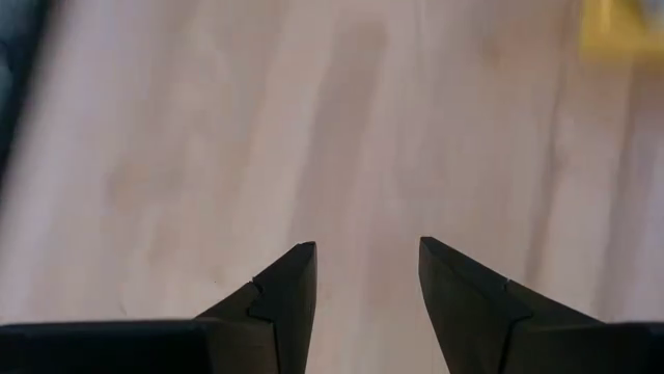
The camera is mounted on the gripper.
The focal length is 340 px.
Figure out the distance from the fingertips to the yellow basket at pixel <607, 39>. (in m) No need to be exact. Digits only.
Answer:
0.22
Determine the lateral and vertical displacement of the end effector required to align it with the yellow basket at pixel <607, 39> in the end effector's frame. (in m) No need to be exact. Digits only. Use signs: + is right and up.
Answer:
[0.16, 0.07]
